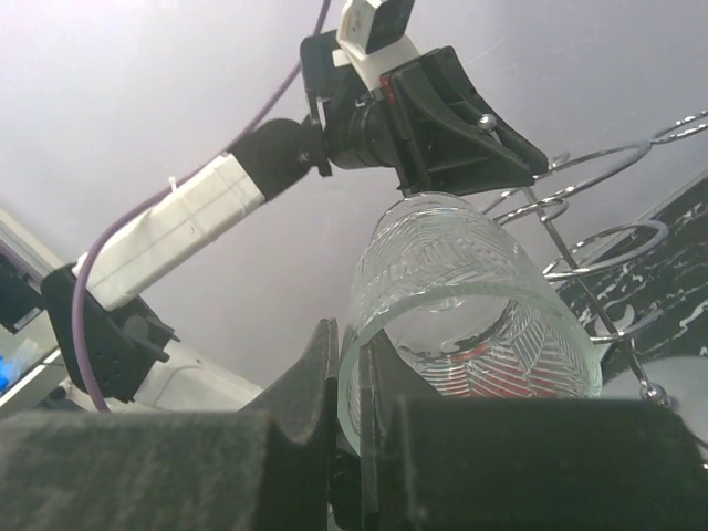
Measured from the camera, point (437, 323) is 16.5 cm away.
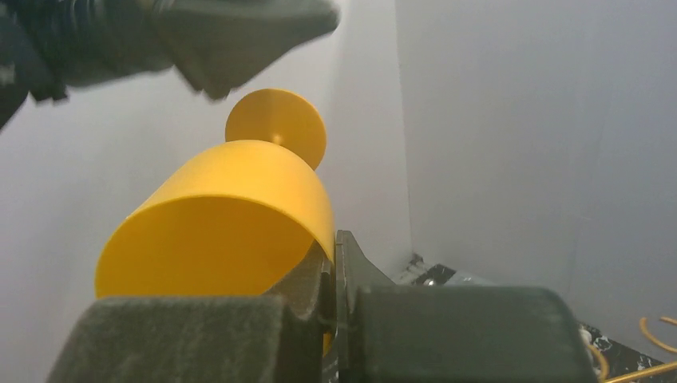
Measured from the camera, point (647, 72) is 48.5 cm away.
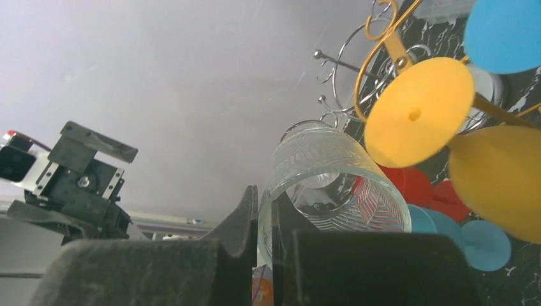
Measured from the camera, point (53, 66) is 65.2 cm away.
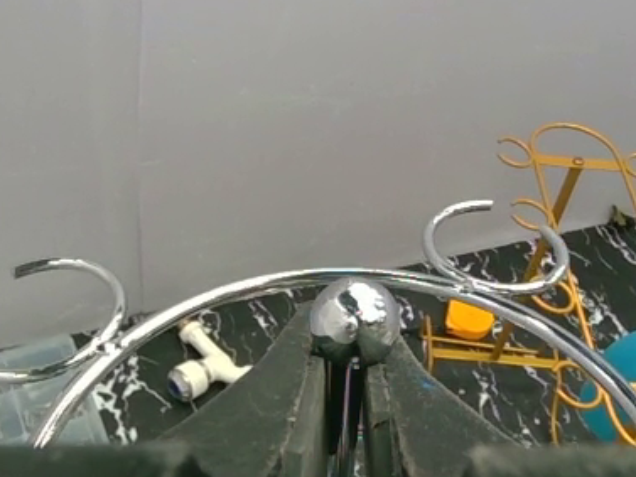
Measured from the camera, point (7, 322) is 78.0 cm away.
